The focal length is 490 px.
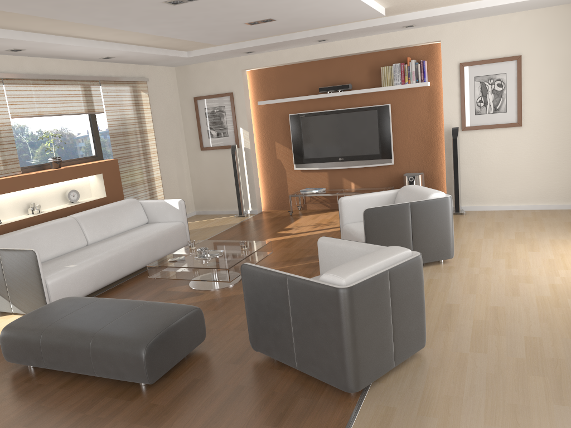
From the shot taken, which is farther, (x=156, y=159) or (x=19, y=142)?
(x=156, y=159)

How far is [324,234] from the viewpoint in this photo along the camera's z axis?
6.40 meters

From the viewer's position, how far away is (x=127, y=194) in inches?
280

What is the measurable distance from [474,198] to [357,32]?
274 cm

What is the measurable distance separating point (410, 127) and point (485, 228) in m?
2.02

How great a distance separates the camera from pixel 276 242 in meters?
6.23

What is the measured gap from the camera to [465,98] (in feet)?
21.6

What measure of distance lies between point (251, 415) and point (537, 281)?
2.75m

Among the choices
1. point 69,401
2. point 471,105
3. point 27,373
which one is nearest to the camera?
point 69,401

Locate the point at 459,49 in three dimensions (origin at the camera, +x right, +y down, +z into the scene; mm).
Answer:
(2275, -2158, 6476)

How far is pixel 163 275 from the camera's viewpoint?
4.74 meters

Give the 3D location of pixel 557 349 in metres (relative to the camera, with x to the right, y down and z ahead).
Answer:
(1.67, 0.83, 3.03)

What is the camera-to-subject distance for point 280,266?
17.2ft

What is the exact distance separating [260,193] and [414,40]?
340cm

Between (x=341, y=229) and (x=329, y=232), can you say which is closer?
(x=341, y=229)

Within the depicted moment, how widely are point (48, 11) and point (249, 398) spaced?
3169 millimetres

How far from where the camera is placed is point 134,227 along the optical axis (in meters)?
6.19

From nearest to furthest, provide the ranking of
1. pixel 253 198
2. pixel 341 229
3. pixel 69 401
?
pixel 69 401
pixel 341 229
pixel 253 198

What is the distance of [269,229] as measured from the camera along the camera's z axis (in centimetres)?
697

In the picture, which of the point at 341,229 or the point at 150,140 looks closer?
the point at 341,229

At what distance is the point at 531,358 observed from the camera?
2.97 m

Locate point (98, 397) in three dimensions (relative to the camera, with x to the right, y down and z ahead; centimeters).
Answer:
(-114, 112, 302)

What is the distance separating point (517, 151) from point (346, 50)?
2714 mm
